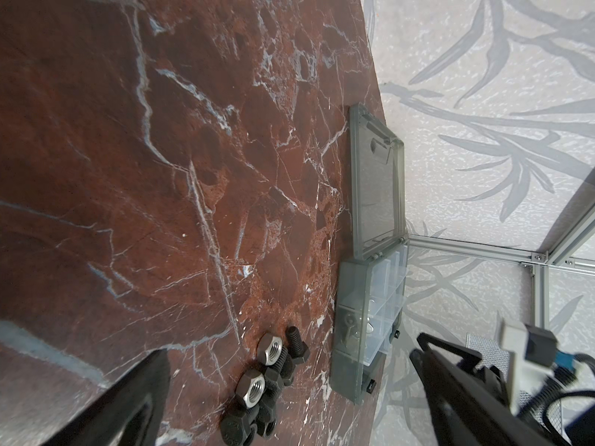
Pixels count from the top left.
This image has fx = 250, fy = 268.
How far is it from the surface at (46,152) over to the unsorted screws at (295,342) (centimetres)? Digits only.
24.0
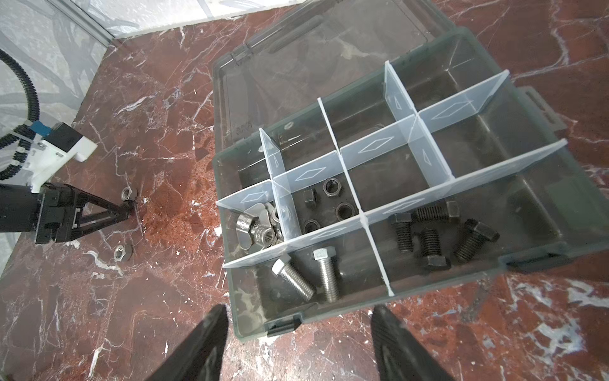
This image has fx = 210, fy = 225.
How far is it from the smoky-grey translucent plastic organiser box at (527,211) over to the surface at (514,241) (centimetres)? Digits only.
2.8
